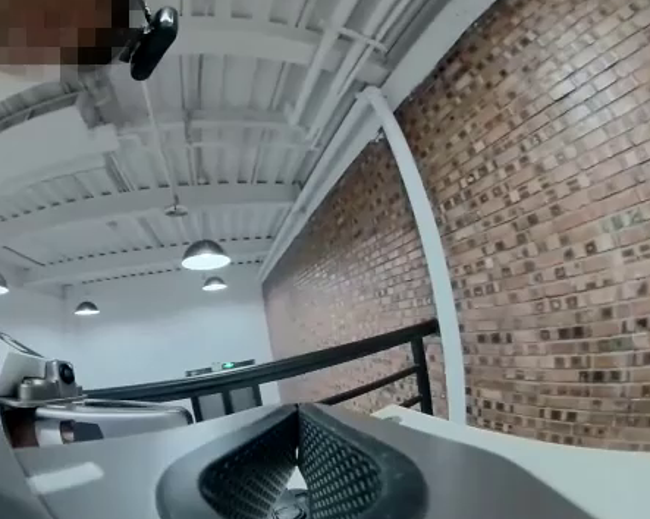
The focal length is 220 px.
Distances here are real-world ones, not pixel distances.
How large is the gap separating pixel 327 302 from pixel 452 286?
4.690 ft

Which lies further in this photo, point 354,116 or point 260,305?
point 260,305

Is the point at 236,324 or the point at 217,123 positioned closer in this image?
the point at 217,123

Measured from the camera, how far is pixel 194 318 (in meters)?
4.163

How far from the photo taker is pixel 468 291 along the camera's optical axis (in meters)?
1.020

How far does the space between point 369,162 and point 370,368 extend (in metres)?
1.645

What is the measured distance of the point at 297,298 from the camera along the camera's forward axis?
315.1 cm

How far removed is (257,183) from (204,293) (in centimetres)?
308.0

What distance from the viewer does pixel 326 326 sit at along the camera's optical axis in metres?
2.398

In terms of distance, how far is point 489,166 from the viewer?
2.936ft

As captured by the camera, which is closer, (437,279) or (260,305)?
(437,279)

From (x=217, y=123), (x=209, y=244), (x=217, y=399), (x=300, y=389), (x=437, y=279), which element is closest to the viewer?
(x=437, y=279)

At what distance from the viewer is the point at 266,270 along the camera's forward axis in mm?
4441

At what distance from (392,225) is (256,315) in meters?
4.130

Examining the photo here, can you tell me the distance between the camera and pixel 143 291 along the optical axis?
3.861 metres

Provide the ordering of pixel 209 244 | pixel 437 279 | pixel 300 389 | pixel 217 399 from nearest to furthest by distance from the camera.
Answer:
pixel 437 279 < pixel 209 244 < pixel 300 389 < pixel 217 399

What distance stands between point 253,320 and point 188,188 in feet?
10.811

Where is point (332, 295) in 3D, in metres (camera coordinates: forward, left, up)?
(2.243, -0.078, -0.364)

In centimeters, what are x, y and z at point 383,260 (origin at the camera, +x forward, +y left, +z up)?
(158.3, -42.0, 0.0)

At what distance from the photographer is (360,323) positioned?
72.62 inches

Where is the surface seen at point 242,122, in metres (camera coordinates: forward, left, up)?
(1.527, 0.593, 1.061)

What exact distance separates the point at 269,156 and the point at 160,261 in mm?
2656

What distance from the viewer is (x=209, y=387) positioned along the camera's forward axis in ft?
2.131
